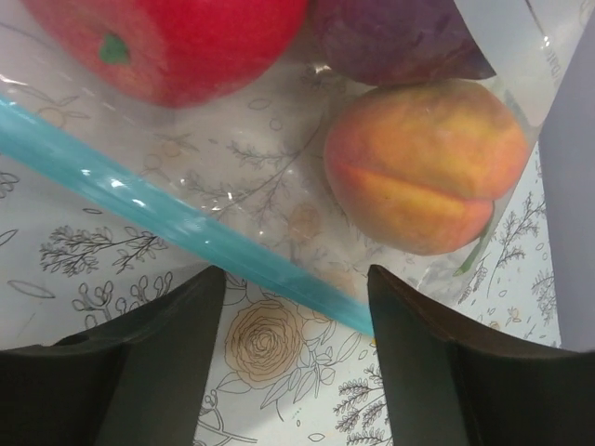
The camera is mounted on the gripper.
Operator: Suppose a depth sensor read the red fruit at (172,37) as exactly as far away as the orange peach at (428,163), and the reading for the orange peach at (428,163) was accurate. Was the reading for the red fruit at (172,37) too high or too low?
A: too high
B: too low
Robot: A
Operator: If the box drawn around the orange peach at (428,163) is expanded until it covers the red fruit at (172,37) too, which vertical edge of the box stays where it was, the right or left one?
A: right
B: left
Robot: A
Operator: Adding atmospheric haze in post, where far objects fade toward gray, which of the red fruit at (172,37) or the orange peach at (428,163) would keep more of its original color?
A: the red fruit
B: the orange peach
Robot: A
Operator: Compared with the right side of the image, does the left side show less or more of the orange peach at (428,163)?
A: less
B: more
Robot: A
